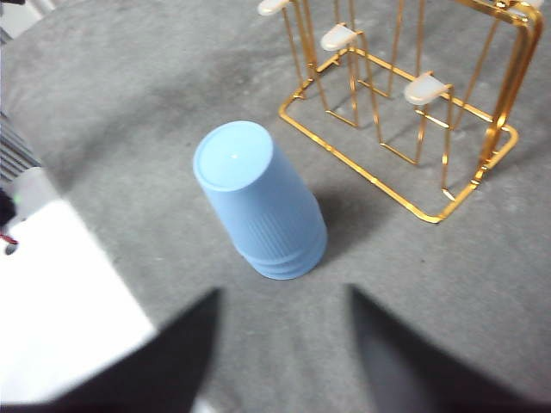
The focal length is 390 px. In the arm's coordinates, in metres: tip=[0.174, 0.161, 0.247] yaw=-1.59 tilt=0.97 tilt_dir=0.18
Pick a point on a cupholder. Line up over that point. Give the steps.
Cupholder: at (508, 77)
Spot straight below the gripper: (359, 392)
Gap right in the image ≈ 0.131 m
Gap up in the image ≈ 0.175 m
Image right, in the arm's axes = (cos(yaw), sin(yaw)) = (cos(-1.59), sin(-1.59)) = (-0.019, -1.000)
Image up, in the arm's axes = (-sin(yaw), cos(yaw)) = (1.000, -0.019)
Move = gap right × image right + gap up × image up = 0.131 × (-0.019, -1.000) + 0.175 × (1.000, -0.019) = (0.173, -0.134) m
Goal = tip + move = (0.174, 0.161) + (0.173, -0.134) = (0.347, 0.027) m
Distance to move = √(0.173² + (-0.134)²) = 0.219 m
Lined up already (within 0.02 m)? 0.219 ≥ 0.02, so no
